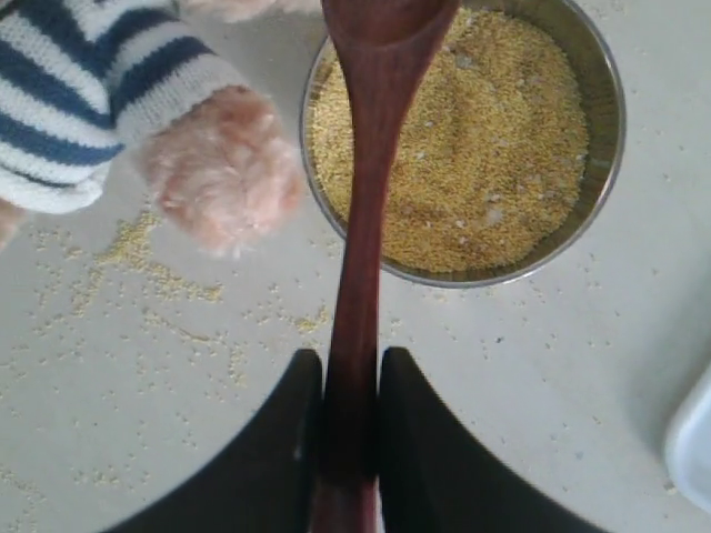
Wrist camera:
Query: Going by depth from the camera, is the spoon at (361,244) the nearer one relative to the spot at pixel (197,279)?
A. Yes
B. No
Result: A
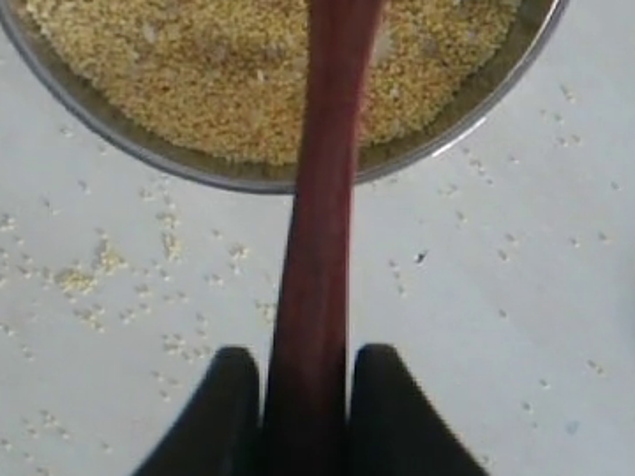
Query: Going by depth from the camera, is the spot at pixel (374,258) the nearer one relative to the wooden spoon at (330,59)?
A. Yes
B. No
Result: B
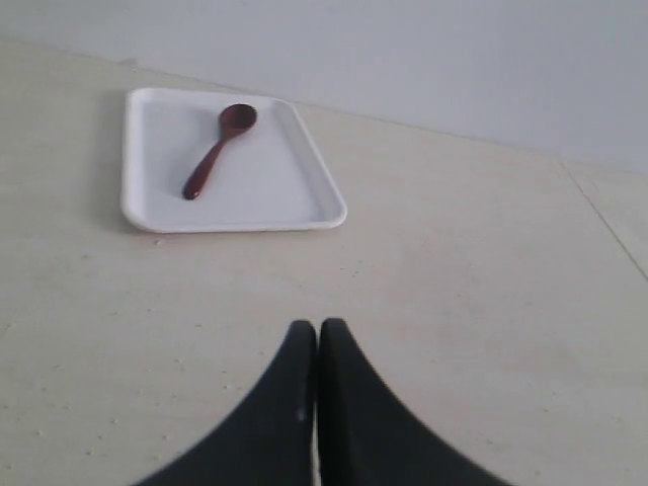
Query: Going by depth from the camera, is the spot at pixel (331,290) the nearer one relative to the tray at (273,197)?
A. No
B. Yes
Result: B
